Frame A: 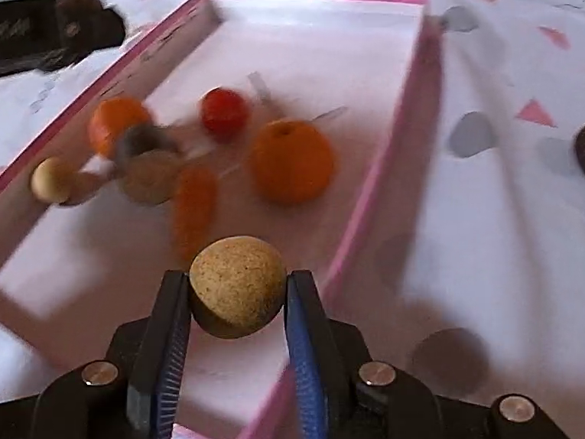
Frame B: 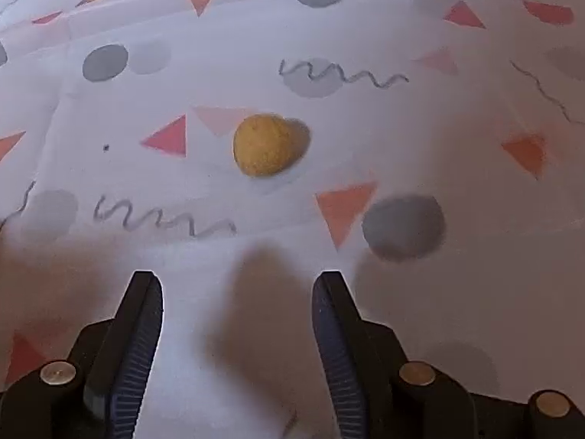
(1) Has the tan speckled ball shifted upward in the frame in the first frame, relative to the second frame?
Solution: No.
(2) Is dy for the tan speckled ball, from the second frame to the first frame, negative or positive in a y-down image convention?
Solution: Positive.
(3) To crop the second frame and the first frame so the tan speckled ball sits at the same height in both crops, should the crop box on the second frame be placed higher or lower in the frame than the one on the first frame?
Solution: Higher.
